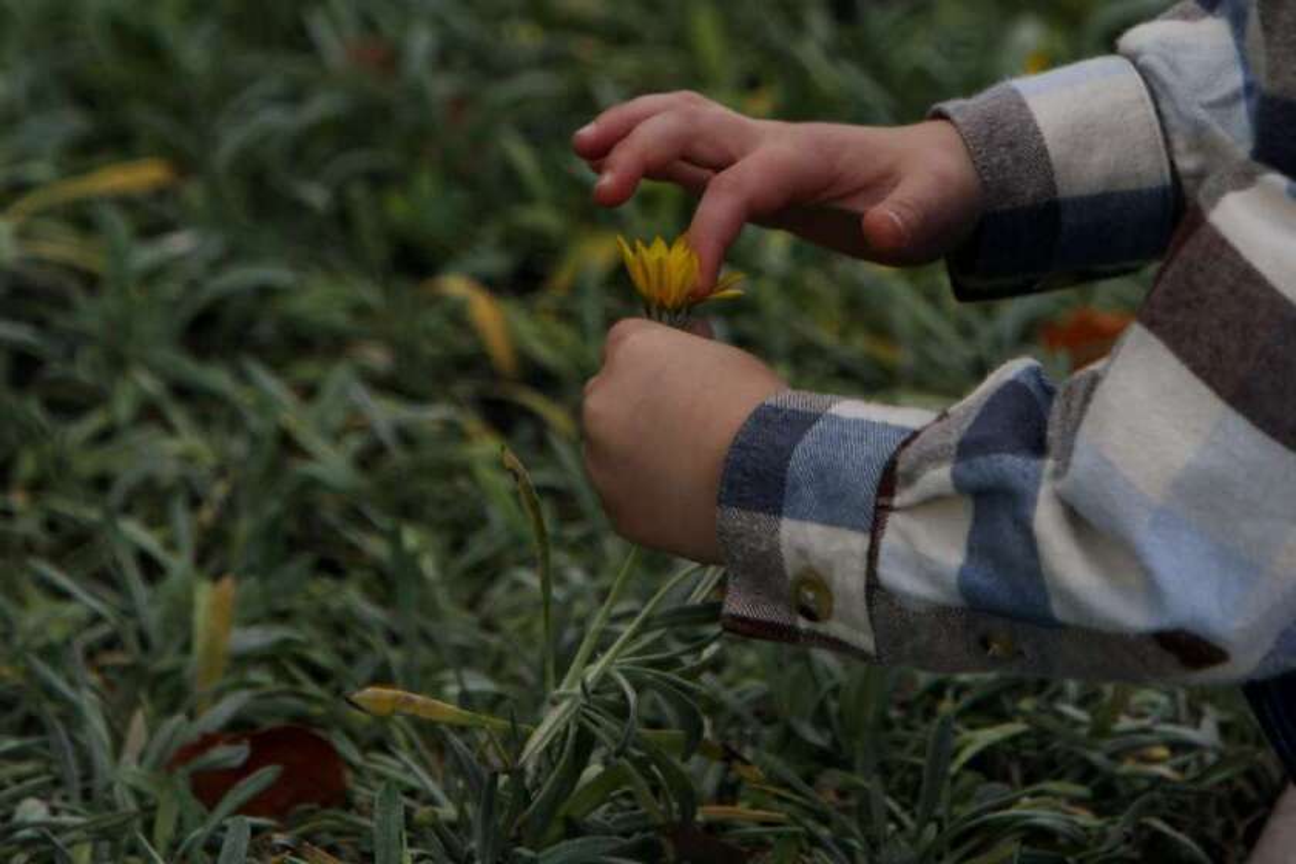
The shirt cuff at (807,517) lies at a distance from the brown leaf at (264,750) of about 27.5 centimetres.
Out of the shirt cuff at (807,517) and the brown leaf at (264,750), closest to the camera is the shirt cuff.
The photo places the yellow flower at (671,278) at a depth of 106.2 centimetres.
Seen from the camera, point (1117,665) lies at a depth of 100.3 centimetres.
From the viewpoint of this photo, point (1188,381) is 98.1 centimetres away.
Comparing how far point (138,658) and point (77,367) are from the camera, the farther is point (77,367).
The Euclidean distance from the yellow flower at (671,278) to point (138,658) measures 32.2 centimetres.
